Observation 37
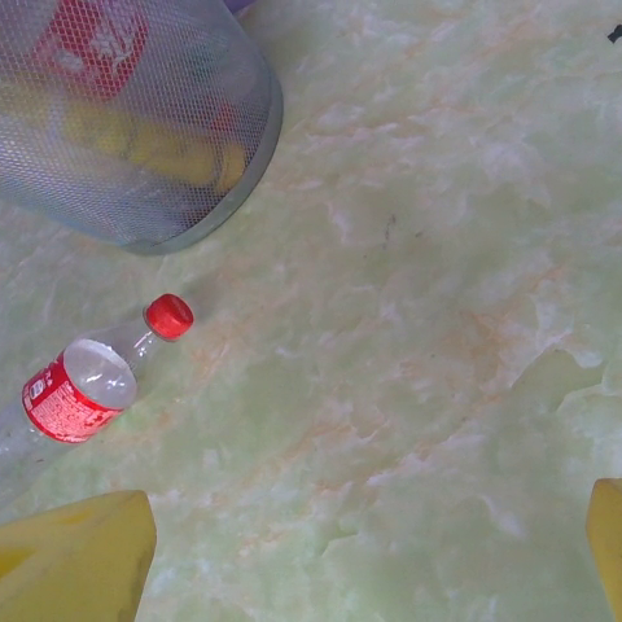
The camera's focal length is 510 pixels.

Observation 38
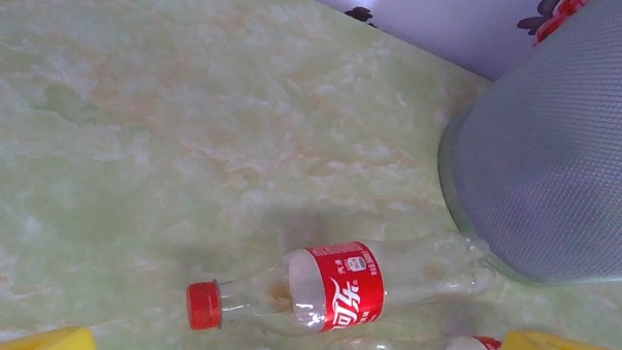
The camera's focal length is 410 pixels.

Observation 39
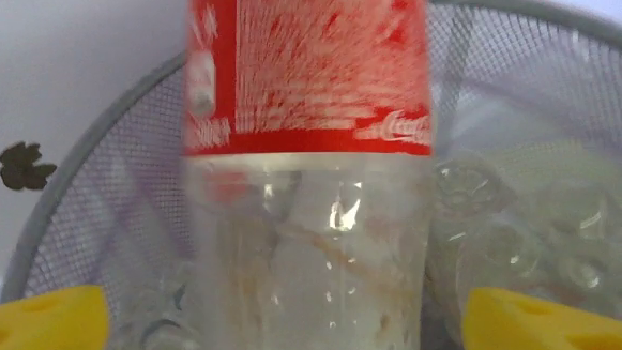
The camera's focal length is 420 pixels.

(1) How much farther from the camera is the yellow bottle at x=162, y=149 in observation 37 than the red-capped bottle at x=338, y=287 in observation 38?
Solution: 6.7 cm
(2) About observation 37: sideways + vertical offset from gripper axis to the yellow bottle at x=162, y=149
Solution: left 13.4 cm, up 3.0 cm
